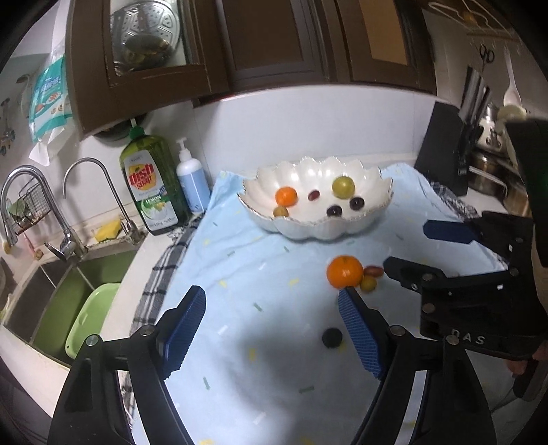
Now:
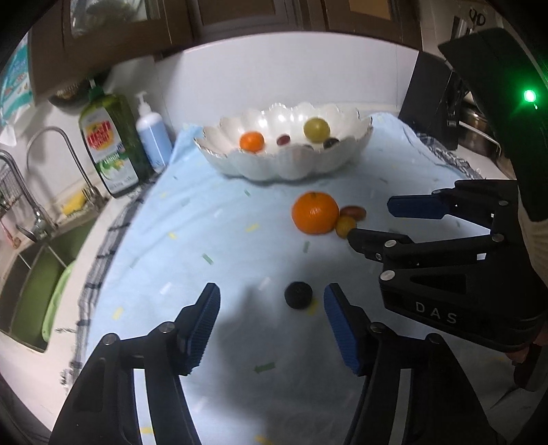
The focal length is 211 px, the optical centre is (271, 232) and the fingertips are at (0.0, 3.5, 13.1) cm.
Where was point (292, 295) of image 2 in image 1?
[328, 338]
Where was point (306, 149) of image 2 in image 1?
[340, 220]
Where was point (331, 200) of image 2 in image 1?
[358, 263]
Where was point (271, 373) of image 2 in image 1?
[311, 393]
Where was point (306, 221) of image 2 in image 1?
[338, 281]
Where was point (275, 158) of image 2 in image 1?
[314, 226]
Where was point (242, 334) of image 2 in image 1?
[290, 366]
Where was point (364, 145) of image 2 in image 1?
[385, 208]
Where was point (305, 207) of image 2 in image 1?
[337, 269]
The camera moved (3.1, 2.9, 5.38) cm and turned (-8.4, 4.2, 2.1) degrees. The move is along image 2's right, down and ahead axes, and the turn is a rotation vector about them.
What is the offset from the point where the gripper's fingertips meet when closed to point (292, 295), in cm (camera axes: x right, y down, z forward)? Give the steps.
Match in image 1: (328, 338)
Lens distortion: too large to triangulate
Estimated depth: about 15.4 cm
Right of the camera: about 1.6 cm
Down from the camera: about 4.8 cm
From the fingertips = (right, down, depth) - fingertips = (1.6, 4.8, 15.4) - (0.0, 3.5, 13.1) = (1.6, 1.3, 2.3) cm
Between the fingers? no
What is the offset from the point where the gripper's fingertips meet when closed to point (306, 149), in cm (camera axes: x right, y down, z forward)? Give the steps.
Match in image 1: (340, 220)
Lens distortion: too large to triangulate
Estimated depth: about 20.6 cm
Right of the camera: about 3.6 cm
Down from the camera: about -8.7 cm
From the fingertips = (right, down, depth) - fingertips = (3.6, -8.7, 20.6) - (0.0, 3.5, 13.1) = (3.6, -12.2, 7.5) cm
Between the fingers? no
